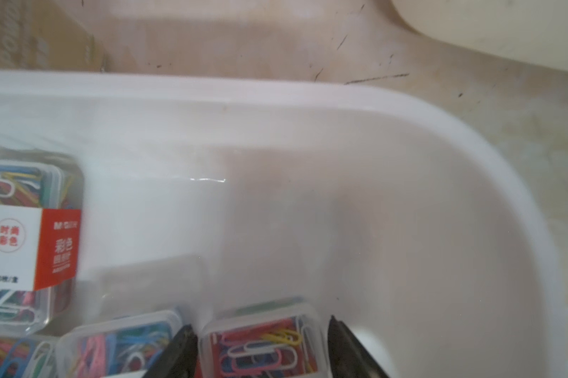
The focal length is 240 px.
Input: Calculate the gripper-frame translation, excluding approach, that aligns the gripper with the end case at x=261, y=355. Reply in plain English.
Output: Move the gripper 0.1 cm left and 0.9 cm down.
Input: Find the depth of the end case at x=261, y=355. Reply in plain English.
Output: 9.9 cm, roughly.
